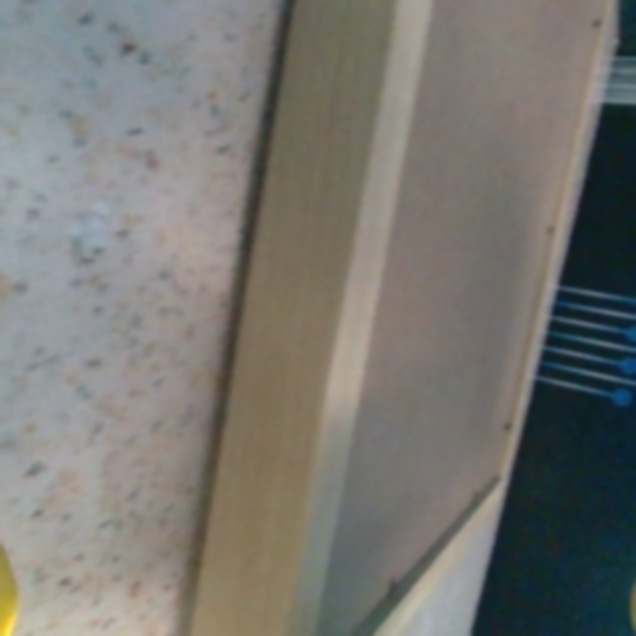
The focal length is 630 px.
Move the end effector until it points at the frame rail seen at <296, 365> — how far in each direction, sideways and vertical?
0.006 m left, then 0.006 m up
